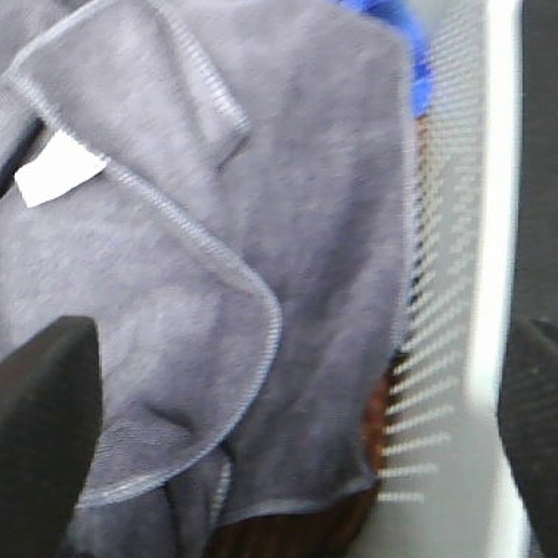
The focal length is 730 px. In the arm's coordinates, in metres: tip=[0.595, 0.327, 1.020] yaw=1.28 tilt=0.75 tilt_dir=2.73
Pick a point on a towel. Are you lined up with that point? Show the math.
Towel: at (132, 257)
Going straight down, the gripper lands at: (238, 428)
Gap right in the picture ≈ -0.052 m
Gap up in the picture ≈ 0.075 m
Picture right, in the arm's axes = (cos(yaw), sin(yaw)) = (cos(1.28), sin(1.28)) = (0.287, 0.958)
Picture up, in the arm's axes = (-sin(yaw), cos(yaw)) = (-0.958, 0.287)
Move = gap right × picture right + gap up × picture up = -0.052 × (0.287, 0.958) + 0.075 × (-0.958, 0.287) = (-0.087, -0.028) m
Target = tip + move = (0.595, 0.327) + (-0.087, -0.028) = (0.508, 0.299) m
Distance to move = √((-0.087)² + (-0.028)²) = 0.091 m
Lined up (within 0.02 m)? 0.091 ≥ 0.02, so no
